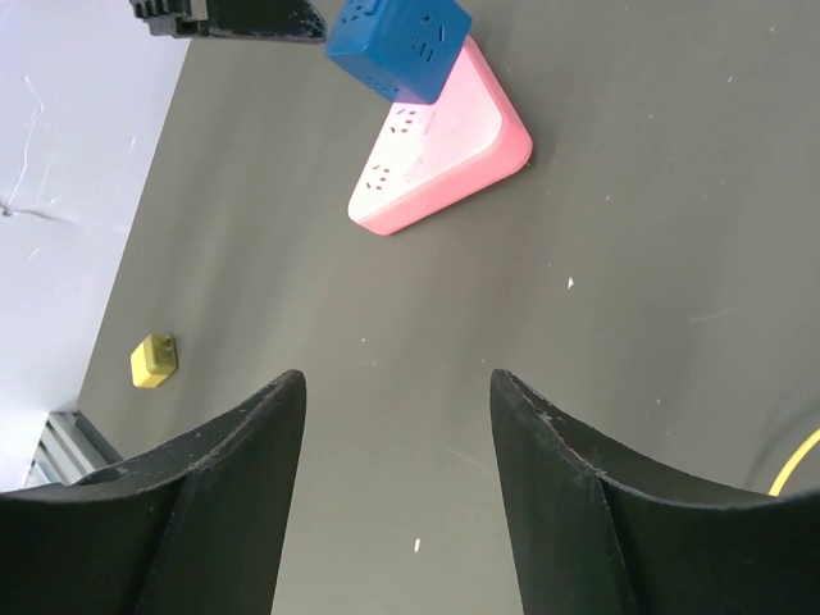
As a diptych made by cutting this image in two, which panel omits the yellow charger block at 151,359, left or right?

Right

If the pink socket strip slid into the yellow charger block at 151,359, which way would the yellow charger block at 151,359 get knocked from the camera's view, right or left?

Left

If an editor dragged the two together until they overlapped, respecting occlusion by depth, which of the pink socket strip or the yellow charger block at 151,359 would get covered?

The yellow charger block

